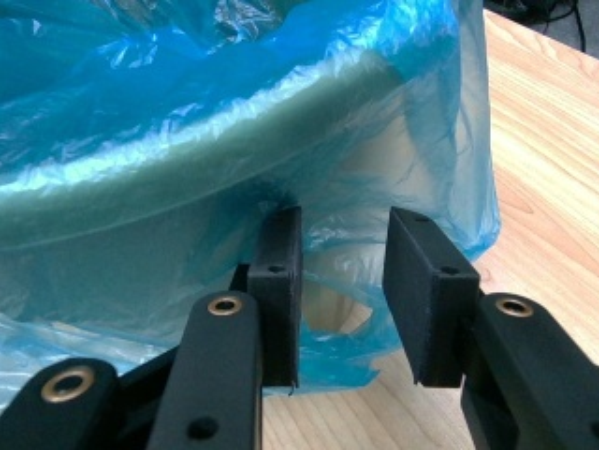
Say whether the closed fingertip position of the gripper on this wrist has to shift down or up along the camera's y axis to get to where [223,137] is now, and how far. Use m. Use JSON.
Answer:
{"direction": "up", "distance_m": 0.022}

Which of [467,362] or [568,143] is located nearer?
[467,362]

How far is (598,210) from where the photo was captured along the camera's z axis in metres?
0.28

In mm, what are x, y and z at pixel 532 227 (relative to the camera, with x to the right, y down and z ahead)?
(159, 2, 275)

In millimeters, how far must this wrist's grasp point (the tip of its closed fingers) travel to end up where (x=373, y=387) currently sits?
146

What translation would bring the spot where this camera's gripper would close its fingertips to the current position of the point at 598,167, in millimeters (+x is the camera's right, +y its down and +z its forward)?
(213, -49, 187)

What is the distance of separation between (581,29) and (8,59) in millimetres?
1754

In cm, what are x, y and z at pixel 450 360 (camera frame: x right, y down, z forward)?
(3.0, 2.7, 8.0)

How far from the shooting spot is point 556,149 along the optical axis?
0.31 metres

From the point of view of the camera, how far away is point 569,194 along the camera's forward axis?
288 mm

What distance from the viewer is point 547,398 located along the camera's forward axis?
5.0cm

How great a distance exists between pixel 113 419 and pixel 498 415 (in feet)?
0.19

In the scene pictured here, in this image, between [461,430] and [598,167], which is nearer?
[461,430]

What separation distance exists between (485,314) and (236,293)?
43 mm

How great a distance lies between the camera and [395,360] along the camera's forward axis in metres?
0.23

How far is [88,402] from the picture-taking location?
0.173 ft

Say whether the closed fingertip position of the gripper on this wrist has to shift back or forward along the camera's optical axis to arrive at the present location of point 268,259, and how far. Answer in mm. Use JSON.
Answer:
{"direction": "back", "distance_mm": 33}

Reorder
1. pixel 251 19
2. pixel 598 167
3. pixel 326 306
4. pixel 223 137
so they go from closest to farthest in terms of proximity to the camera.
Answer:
1. pixel 223 137
2. pixel 251 19
3. pixel 326 306
4. pixel 598 167

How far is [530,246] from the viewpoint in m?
0.27

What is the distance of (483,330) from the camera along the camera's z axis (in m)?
0.07

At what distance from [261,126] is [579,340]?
0.799 feet

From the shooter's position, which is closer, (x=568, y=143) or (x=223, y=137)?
(x=223, y=137)

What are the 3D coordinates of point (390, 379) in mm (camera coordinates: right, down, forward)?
(51, 87, 228)

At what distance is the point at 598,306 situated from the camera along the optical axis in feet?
0.78

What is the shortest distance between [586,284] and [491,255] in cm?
5.7

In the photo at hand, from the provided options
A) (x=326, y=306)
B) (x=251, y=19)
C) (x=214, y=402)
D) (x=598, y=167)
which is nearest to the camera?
(x=214, y=402)
